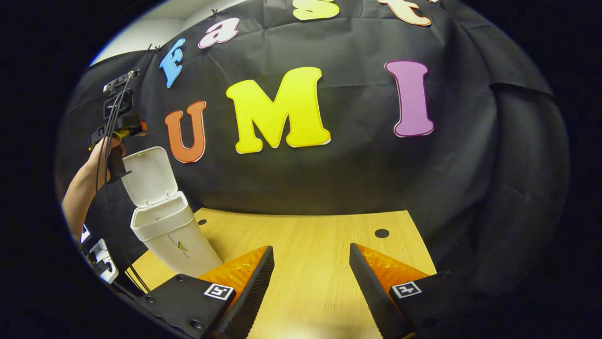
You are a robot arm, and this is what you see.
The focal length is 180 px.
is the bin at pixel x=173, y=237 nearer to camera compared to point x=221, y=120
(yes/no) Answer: Yes.
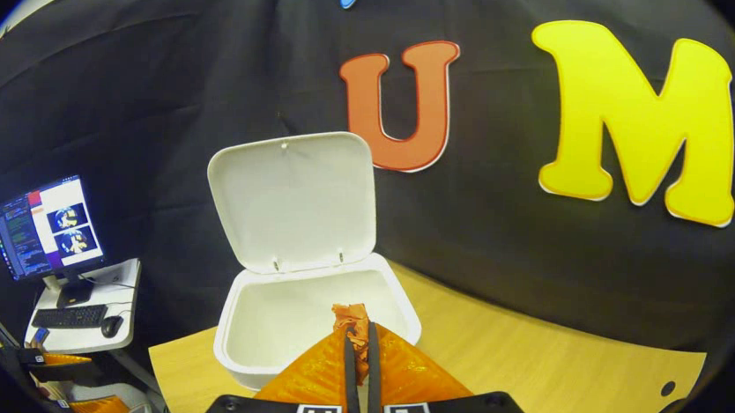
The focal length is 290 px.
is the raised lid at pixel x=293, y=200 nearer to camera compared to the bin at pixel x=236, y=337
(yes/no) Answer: No.
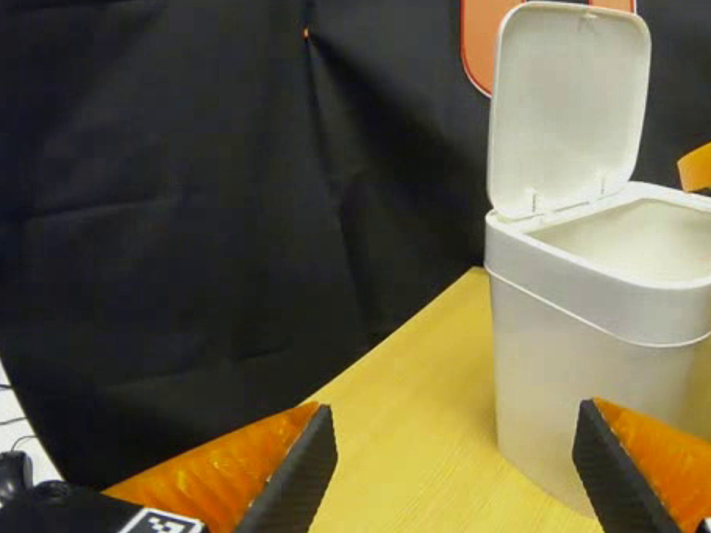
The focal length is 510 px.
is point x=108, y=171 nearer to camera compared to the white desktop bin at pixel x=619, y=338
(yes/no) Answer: No.
